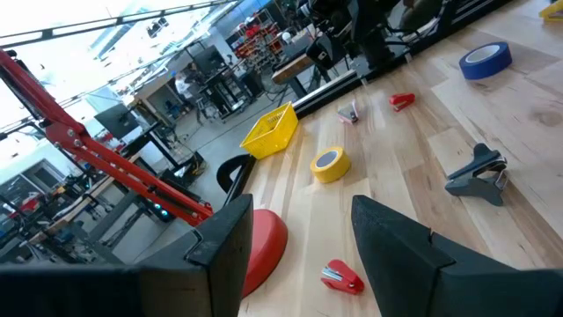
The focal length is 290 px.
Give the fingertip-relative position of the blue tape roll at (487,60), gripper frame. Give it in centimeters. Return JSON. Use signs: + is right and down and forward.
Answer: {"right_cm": 28.1, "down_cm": -5.4, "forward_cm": 33.2}
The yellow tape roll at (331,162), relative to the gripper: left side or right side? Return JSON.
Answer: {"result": "right"}
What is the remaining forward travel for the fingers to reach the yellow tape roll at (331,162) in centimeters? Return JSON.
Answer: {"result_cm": 31.8}
